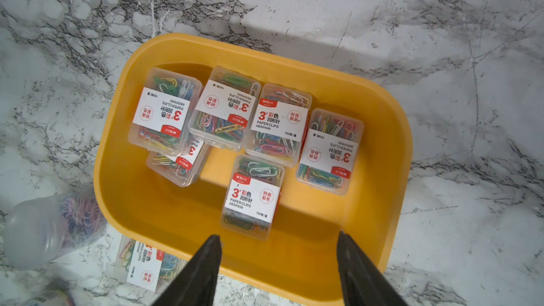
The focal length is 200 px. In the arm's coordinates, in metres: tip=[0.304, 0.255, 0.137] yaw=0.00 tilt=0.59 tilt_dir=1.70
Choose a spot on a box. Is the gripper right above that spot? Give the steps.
Box: at (401, 147)
Where the gripper would land: (290, 199)
Offset right in the image ≈ 0.088 m
Offset up in the image ≈ 0.049 m
Image right, in the arm's axes = (cos(yaw), sin(yaw)) = (cos(0.00), sin(0.00)) = (1.000, 0.000)
Image up, in the arm's axes = (-sin(yaw), cos(yaw)) = (0.000, 1.000)
Move = offset right × image right + offset up × image up = 0.088 × (1.000, 0.000) + 0.049 × (0.000, 1.000) = (0.088, 0.049) m
New position = tip + move = (0.304, 0.255) + (0.088, 0.049) = (0.392, 0.304) m
Distance to move = √(0.088² + 0.049²) = 0.101 m
Lined up (within 0.02 m)? 0.101 ≥ 0.02, so no
